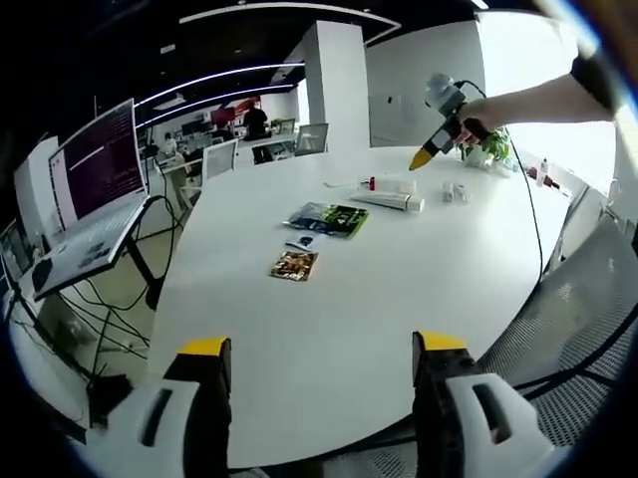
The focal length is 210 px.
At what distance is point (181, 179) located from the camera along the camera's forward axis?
213.9 centimetres

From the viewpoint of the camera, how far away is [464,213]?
43.6 centimetres

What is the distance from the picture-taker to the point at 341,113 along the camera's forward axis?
2.606 m

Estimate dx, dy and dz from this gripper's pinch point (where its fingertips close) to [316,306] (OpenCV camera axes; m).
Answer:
(-0.006, 0.036, 0.137)

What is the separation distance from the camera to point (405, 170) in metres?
0.749

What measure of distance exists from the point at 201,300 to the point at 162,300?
91mm

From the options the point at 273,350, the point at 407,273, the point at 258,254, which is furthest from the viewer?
the point at 258,254

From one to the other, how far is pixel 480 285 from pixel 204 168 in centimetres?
181.2

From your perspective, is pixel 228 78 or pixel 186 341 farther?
pixel 228 78

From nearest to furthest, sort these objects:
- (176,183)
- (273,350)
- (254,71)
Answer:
(273,350), (176,183), (254,71)

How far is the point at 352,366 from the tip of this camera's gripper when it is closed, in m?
0.108

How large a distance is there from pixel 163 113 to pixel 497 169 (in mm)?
6440

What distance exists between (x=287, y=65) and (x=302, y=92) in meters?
1.003

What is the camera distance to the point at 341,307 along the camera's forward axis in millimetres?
257

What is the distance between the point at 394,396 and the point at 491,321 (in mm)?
166

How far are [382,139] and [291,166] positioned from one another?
3.181 metres

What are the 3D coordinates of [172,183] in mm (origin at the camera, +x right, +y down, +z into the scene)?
(-1834, -679, 2030)

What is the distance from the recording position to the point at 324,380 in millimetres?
176

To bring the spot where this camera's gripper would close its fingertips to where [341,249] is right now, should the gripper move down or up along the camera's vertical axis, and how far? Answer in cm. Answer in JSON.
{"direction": "up", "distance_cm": 3.3}

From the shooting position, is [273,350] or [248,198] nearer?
[273,350]

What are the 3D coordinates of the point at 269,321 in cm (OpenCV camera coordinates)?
(-6.7, 10.3, 24.6)

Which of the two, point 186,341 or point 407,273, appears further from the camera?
point 407,273

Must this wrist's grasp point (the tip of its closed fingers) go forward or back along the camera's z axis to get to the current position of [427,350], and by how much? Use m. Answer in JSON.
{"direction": "back", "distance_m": 0.042}

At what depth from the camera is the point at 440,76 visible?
0.772 feet

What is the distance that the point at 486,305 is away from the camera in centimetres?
21.7

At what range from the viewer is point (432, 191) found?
1.825ft

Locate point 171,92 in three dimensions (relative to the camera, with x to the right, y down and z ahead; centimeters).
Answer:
(-365.3, -355.9, 311.6)
